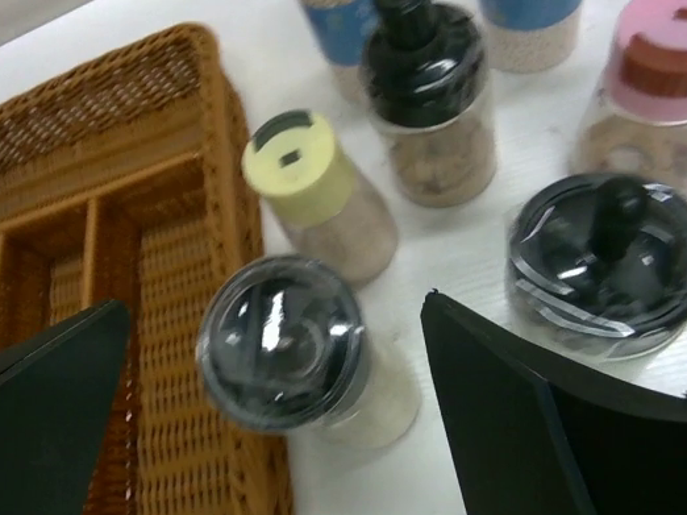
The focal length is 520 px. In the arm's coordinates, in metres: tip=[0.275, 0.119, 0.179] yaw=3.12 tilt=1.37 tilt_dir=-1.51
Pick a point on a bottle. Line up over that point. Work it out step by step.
Bottle: at (424, 71)
Where the gripper would land: (312, 338)
Offset right in the image ~ 0.050 m
Offset up in the image ~ 0.118 m
Image right, in the arm's axes = (cos(yaw), sin(yaw)) = (cos(3.12), sin(3.12)) = (-1.000, 0.022)
Image up, in the arm's axes = (-sin(yaw), cos(yaw)) = (-0.022, -1.000)
Move = offset right * image right + offset up * image up = 0.050 * (-1.000, 0.022) + 0.118 * (-0.022, -1.000) = (-0.053, -0.117) m
Target = tip + move = (0.275, 0.119) + (-0.053, -0.117) = (0.222, 0.002) m
Distance to move = sqrt((-0.053)**2 + (-0.117)**2) = 0.128 m
Lined up already (within 0.02 m)? 0.128 >= 0.02, so no
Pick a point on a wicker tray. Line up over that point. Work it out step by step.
Wicker tray: at (140, 233)
Where the gripper would land: (312, 338)
Offset right in the image ~ -0.175 m
Offset up in the image ~ 0.134 m
Image right, in the arm's axes = (cos(yaw), sin(yaw)) = (cos(3.12), sin(3.12)) = (-1.000, 0.022)
Image up, in the arm's axes = (-sin(yaw), cos(yaw)) = (-0.022, -1.000)
Move = offset right * image right + offset up * image up = -0.175 * (-1.000, 0.022) + 0.134 * (-0.022, -1.000) = (0.172, -0.138) m
Target = tip + move = (0.275, 0.119) + (0.172, -0.138) = (0.447, -0.019) m
Distance to move = sqrt(0.172**2 + (-0.138)**2) = 0.221 m
Lined up already (within 0.02 m)? 0.221 >= 0.02, so no
